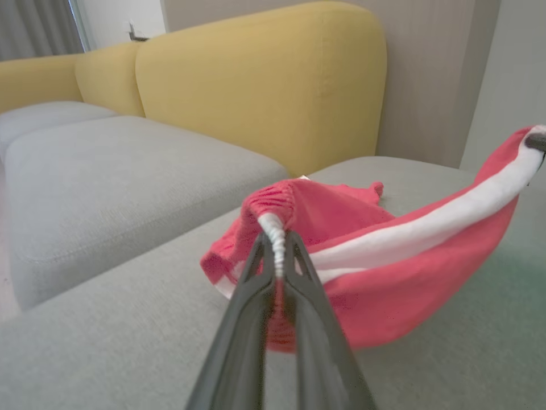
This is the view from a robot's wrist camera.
pixel (3, 39) farther than pixel (417, 348) by (cm) ... 216
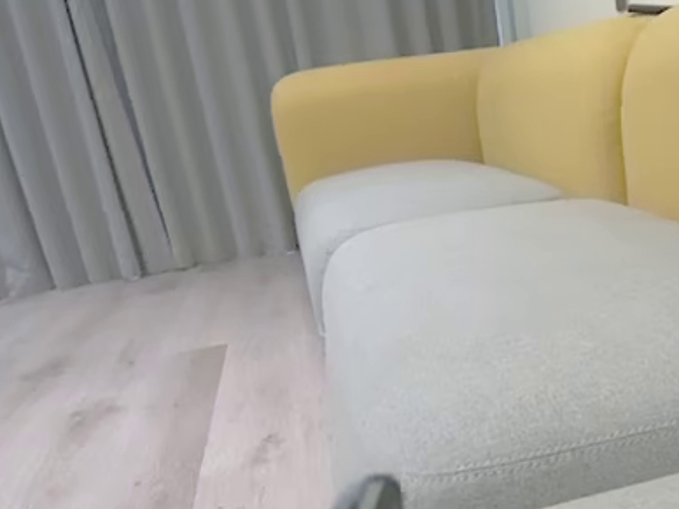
pixel (273, 385) farther than pixel (431, 216) by (cm) ... 41
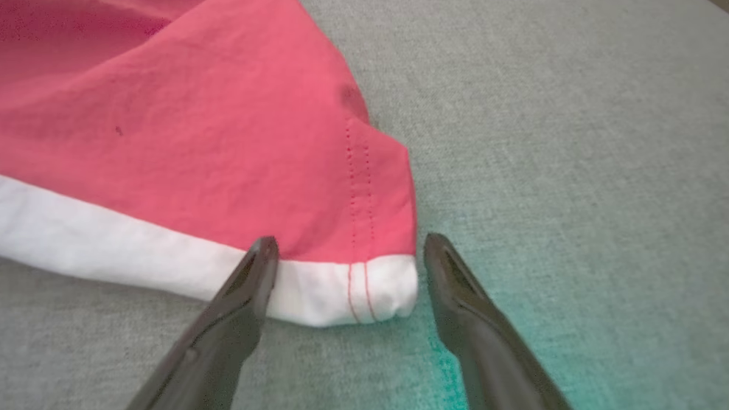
pixel (655, 8) farther than pixel (410, 126) by (cm) ... 8
